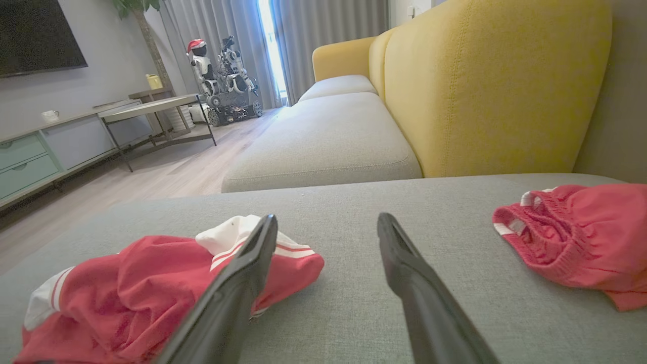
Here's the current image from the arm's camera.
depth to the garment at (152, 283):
22 centimetres.
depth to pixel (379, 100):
129 centimetres.
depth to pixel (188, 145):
253 centimetres.
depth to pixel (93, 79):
232 centimetres.
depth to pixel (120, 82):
261 centimetres.
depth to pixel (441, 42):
50 centimetres.
